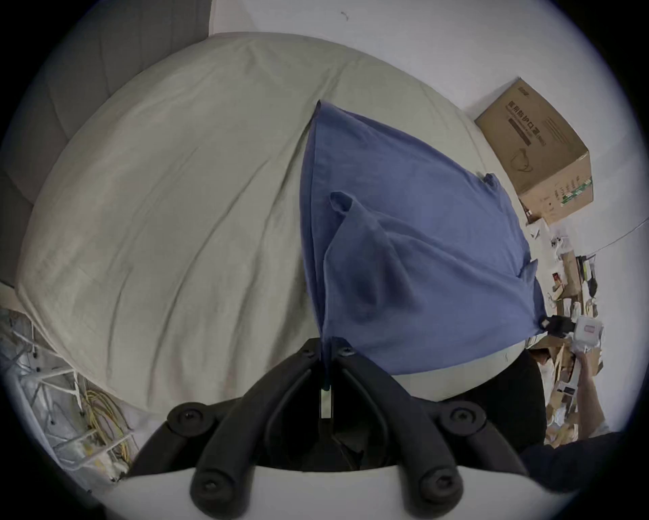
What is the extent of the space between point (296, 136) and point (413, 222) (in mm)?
171

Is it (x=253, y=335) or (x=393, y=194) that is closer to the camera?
(x=253, y=335)

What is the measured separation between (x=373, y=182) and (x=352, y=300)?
0.449 ft

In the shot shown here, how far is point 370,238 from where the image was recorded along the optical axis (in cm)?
17.6

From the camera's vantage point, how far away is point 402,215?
0.21 metres

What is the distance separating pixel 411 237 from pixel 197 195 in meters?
0.22

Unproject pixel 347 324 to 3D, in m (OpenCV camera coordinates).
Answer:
(0.019, 0.053, 0.153)

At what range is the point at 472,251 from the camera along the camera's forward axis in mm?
240

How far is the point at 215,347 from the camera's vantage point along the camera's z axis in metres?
0.12

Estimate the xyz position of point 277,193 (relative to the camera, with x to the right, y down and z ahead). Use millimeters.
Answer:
(-44, -61, 165)

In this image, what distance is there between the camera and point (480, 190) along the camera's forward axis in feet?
0.99

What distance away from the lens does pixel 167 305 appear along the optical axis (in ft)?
0.38

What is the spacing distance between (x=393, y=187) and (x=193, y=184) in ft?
0.72

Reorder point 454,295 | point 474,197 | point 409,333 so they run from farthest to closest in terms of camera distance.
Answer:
1. point 474,197
2. point 454,295
3. point 409,333

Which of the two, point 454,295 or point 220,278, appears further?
point 454,295

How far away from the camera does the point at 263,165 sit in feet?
0.56

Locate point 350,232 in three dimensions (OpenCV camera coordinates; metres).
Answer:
(0.023, -0.026, 0.173)

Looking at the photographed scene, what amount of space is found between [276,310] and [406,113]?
0.46 meters

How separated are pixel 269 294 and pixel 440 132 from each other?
52.2 cm

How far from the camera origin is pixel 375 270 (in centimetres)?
16.9

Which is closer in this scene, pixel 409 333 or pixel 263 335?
pixel 263 335

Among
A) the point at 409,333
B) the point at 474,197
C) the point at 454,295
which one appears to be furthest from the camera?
the point at 474,197

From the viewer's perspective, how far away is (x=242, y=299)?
0.13 metres
